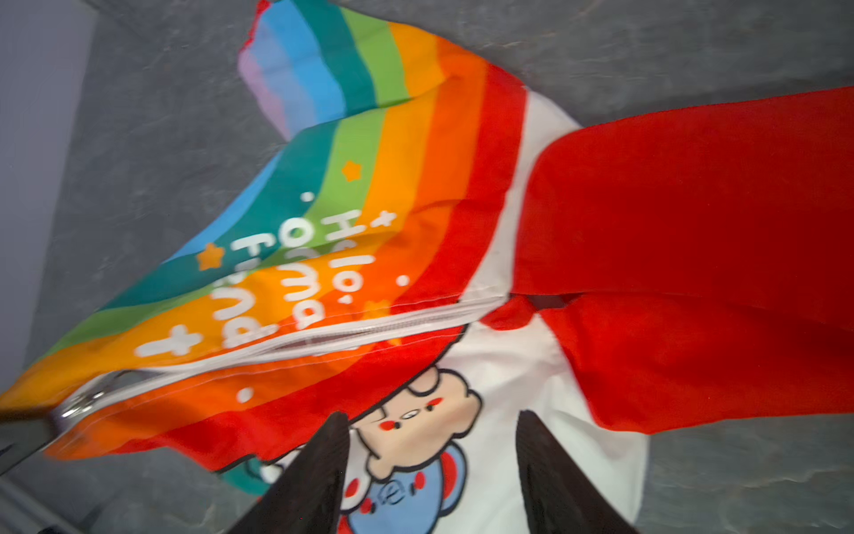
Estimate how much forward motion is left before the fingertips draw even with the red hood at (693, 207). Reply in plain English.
Along the tool axis, the red hood at (693, 207) sits beyond the tool tip by 10.9 cm.
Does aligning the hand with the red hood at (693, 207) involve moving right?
Yes
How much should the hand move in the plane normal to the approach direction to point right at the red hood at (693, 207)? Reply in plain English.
To center the red hood at (693, 207) on the tool axis, the gripper moves 15.9 cm right and 3.2 cm up.
